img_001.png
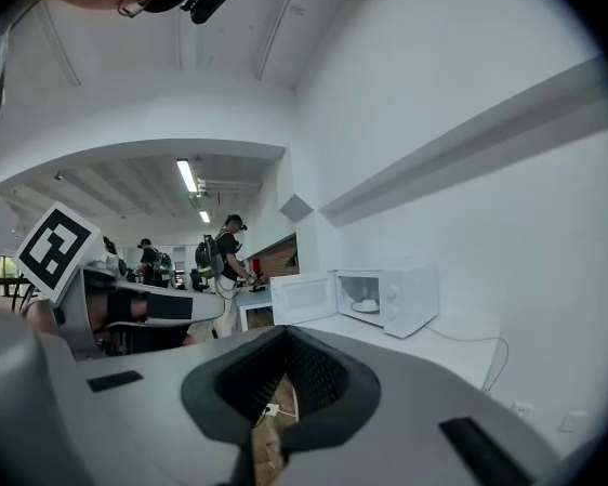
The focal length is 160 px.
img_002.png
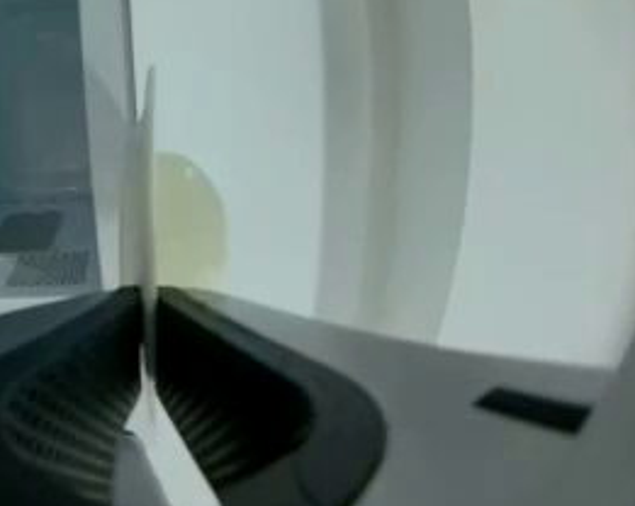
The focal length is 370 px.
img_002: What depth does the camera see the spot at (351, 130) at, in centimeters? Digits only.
62.2

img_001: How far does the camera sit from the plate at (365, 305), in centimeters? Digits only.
76.1

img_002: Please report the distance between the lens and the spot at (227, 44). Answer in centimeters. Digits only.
45.8

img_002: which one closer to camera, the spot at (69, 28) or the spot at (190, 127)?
spot at (69, 28)

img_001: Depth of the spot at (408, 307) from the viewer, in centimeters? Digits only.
50.8

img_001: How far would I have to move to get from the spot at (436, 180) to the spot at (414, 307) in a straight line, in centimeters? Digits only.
57.8

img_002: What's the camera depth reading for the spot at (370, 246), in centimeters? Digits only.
74.8

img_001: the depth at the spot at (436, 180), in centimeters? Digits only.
62.9

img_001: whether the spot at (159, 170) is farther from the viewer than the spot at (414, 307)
Yes.

